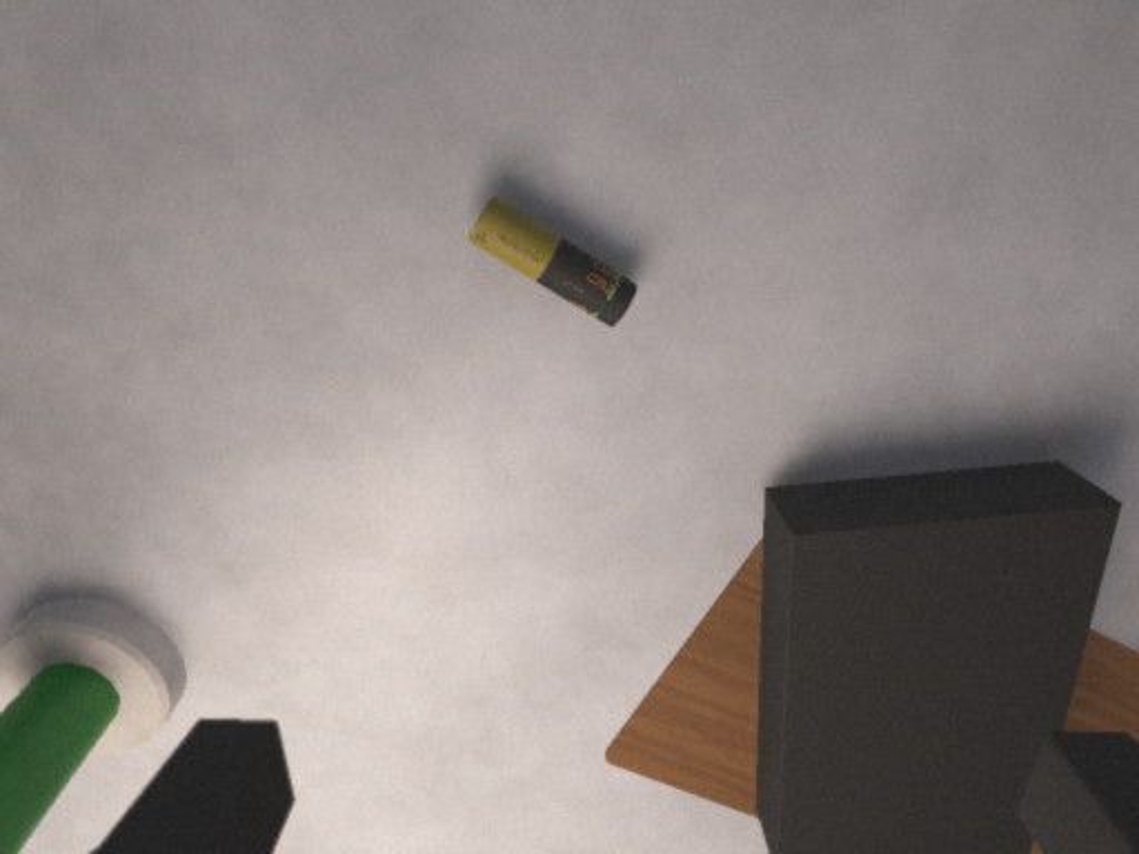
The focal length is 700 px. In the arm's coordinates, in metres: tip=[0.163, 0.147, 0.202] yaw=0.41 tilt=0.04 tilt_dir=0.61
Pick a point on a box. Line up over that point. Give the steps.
Box: at (919, 652)
Spot straight below the gripper: (578, 307)
Offset right in the image ~ 0.164 m
Offset up in the image ~ -0.161 m
Image right, in the arm's axes = (cos(yaw), sin(yaw)) = (cos(0.41), sin(0.41)) = (0.917, 0.399)
Image up, in the arm's axes = (-sin(yaw), cos(yaw)) = (-0.399, 0.917)
Move = offset right * image right + offset up * image up = 0.164 * (0.917, 0.399) + (-0.161) * (-0.399, 0.917) = (0.215, -0.082) m
Goal = tip + move = (0.163, 0.147) + (0.215, -0.082) = (0.378, 0.065) m
Length of the move = sqrt(0.215**2 + (-0.082)**2) = 0.230 m
Lined up before moving (within 0.02 m)? 0.230 >= 0.02, so no
